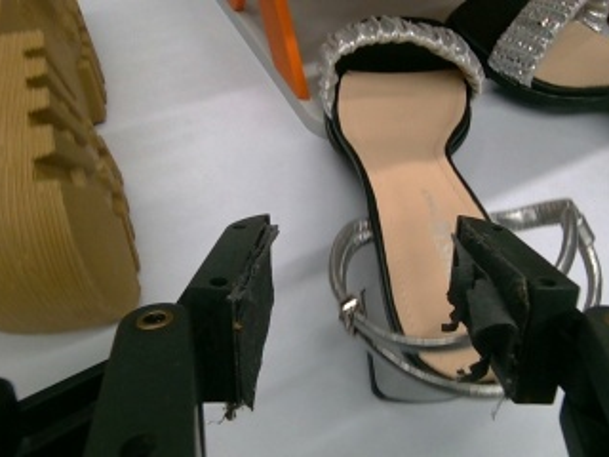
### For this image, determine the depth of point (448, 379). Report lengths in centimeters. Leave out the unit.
12.5

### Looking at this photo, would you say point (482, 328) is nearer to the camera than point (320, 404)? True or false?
true

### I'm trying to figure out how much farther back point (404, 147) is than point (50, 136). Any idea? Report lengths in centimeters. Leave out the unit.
7.3

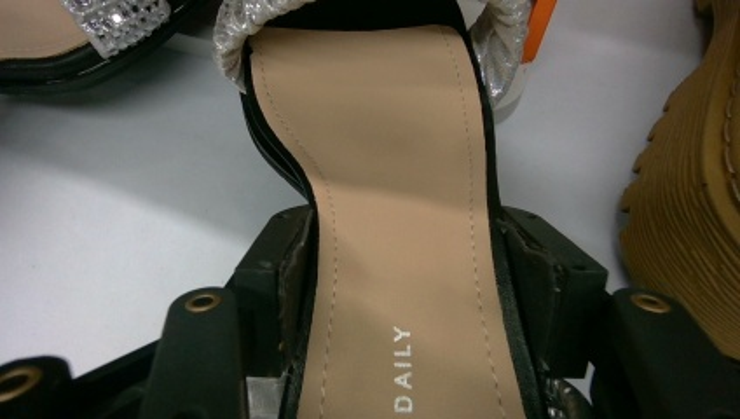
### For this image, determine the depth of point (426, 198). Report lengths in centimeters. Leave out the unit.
9.4

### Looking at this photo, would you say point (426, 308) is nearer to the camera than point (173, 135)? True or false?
true

